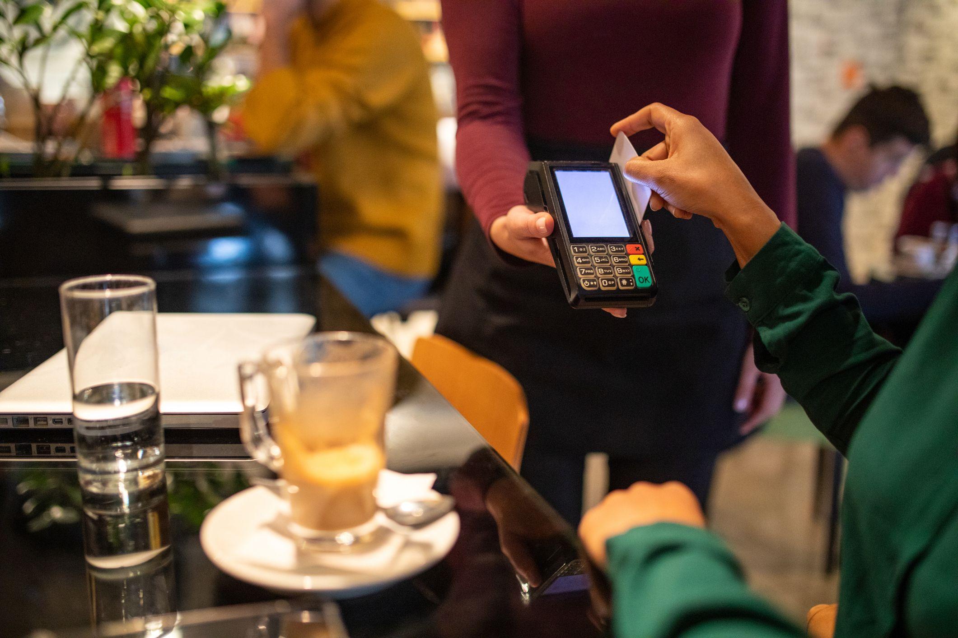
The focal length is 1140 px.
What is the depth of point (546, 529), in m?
0.653
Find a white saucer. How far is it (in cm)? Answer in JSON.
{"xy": [297, 569], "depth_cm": 57.4}
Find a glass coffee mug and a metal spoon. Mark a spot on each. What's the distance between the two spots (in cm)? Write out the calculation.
Glass coffee mug: pixel (322, 429), depth ≈ 58.8 cm
Metal spoon: pixel (394, 513), depth ≈ 61.5 cm
Difference across the image ≈ 5.9 cm
Depth difference = 61.5 - 58.8 = 2.7 cm
Straight-line distance = sqrt(difference across the image^2 + depth difference^2) = sqrt(5.9^2 + 2.7^2) = 6.5 cm
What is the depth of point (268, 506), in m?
0.634
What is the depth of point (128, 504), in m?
0.673
